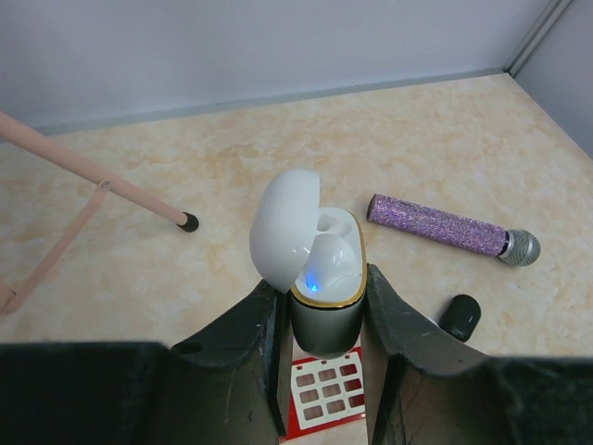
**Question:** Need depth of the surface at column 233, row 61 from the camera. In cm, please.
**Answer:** 57.2 cm

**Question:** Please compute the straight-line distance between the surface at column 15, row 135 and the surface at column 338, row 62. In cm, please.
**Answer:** 51.7 cm

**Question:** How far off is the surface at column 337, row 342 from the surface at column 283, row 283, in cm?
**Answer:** 2.5 cm

